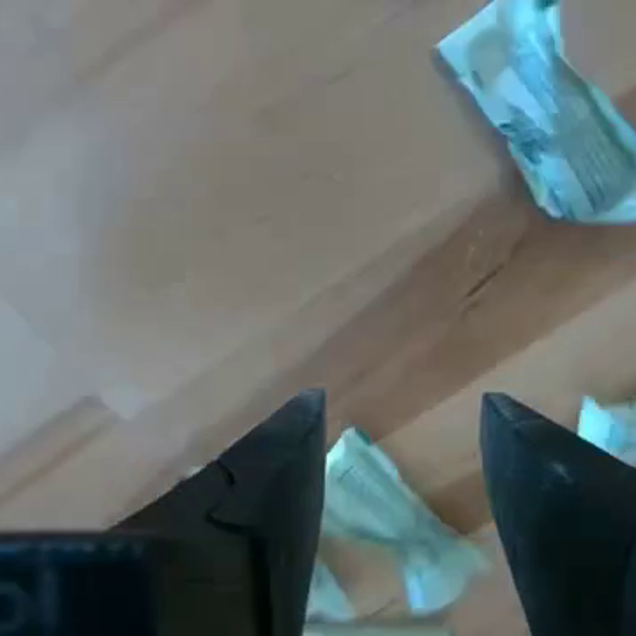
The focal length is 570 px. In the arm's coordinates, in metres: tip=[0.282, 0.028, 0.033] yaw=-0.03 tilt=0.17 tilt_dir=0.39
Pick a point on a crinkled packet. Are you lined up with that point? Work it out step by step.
Crinkled packet: at (599, 177)
Spot straight below the gripper: (375, 355)
Gap right in the picture ≈ 0.049 m
Gap up in the picture ≈ 0.044 m
Picture right, in the arm's axes = (cos(yaw), sin(yaw)) = (cos(-0.03), sin(-0.03)) = (1.000, -0.030)
Picture up, in the arm's axes = (-sin(yaw), cos(yaw)) = (0.030, 1.000)
Move = gap right × picture right + gap up × picture up = 0.049 × (1.000, -0.030) + 0.044 × (0.030, 1.000) = (0.050, 0.043) m
Target = tip + move = (0.282, 0.028) + (0.050, 0.043) = (0.332, 0.071) m
Length of the move = √(0.050² + 0.043²) = 0.066 m
Lined up (within 0.02 m)? 0.066 ≥ 0.02, so no
